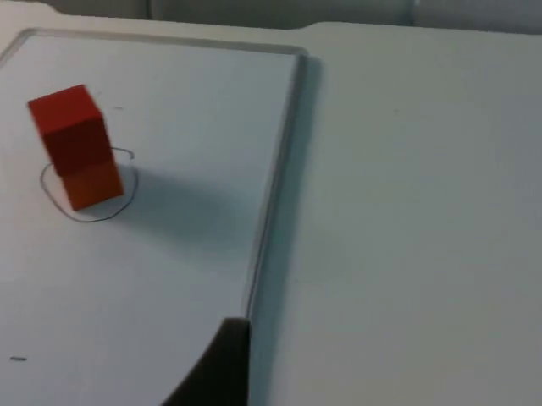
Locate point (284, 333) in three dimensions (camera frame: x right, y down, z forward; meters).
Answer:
(0.011, 0.093, 0.412)

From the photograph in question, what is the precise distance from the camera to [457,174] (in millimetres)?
524

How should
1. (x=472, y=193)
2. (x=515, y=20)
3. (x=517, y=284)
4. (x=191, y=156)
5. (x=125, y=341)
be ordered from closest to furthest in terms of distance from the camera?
(x=125, y=341)
(x=517, y=284)
(x=472, y=193)
(x=191, y=156)
(x=515, y=20)

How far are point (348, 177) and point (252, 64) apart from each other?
22.1cm

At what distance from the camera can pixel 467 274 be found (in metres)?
0.446

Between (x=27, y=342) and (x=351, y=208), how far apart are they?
303 millimetres

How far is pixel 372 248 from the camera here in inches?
18.33

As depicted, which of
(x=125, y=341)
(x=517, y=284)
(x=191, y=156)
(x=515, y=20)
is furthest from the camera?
(x=515, y=20)

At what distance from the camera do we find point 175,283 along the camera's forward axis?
0.440 metres

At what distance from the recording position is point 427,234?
0.475m

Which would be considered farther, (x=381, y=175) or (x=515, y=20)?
(x=515, y=20)

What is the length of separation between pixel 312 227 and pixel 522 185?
0.214 metres

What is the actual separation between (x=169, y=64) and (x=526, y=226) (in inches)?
17.62

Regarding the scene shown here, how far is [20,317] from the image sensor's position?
1.382 feet

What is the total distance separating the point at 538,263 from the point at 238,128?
1.062 feet

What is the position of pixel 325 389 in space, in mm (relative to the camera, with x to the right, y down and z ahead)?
(41, 127, 382)

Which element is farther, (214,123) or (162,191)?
(214,123)

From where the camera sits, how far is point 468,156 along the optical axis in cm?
54.0

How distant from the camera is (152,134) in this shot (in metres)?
0.566

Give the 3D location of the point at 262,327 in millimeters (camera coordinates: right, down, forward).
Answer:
(-6, 89, 416)

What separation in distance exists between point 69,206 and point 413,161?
34.7 cm

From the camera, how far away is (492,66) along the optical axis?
0.646m

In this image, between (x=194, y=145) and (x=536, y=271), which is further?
(x=194, y=145)
